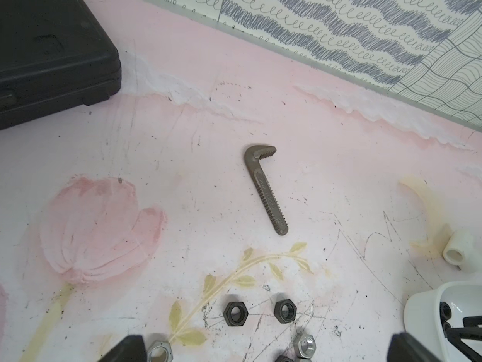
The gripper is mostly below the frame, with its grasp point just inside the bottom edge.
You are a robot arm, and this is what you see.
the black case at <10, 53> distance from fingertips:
14 inches
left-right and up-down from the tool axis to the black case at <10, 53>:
left: 10 inches and up: 4 inches
